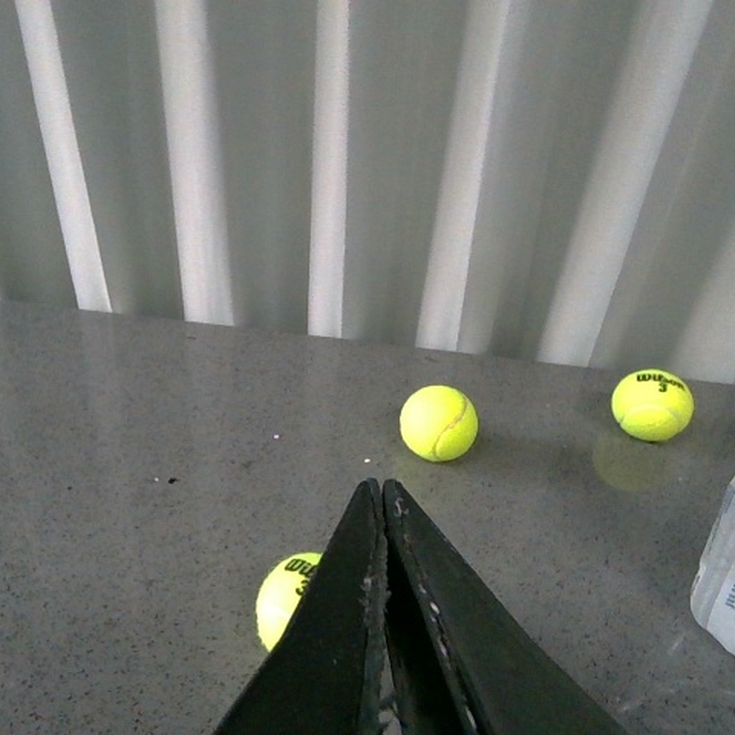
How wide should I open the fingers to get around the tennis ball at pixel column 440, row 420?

~6.6 cm

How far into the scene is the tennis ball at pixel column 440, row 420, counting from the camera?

~51.2 cm

